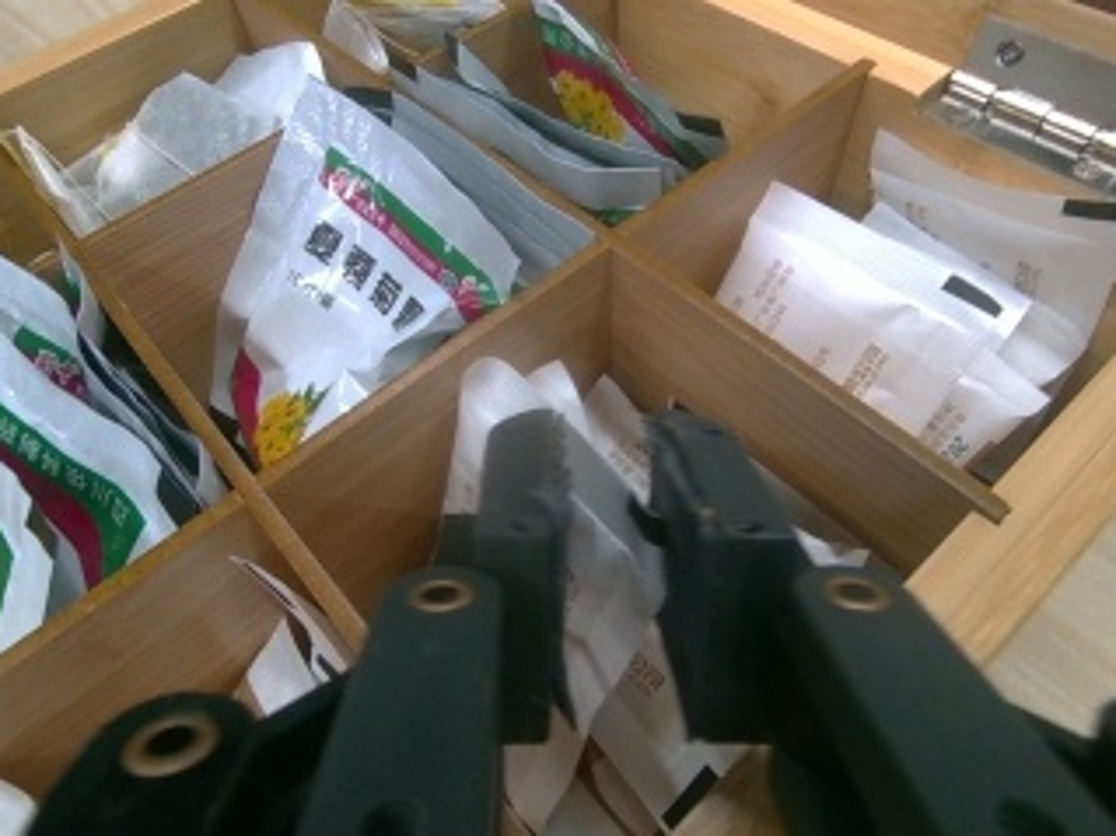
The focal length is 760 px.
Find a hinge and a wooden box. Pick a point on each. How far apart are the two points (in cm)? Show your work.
Hinge: pixel (1082, 113), depth ≈ 13.4 cm
Wooden box: pixel (809, 78), depth ≈ 15.8 cm
Offset across the image ≈ 4.4 cm
Depth offset = 15.8 - 13.4 = 2.4 cm
Total distance = sqrt(offset across the image^2 + depth offset^2) = sqrt(4.4^2 + 2.4^2) = 5.0 cm
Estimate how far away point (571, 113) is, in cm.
17.9
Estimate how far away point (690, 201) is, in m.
0.13
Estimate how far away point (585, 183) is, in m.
0.13
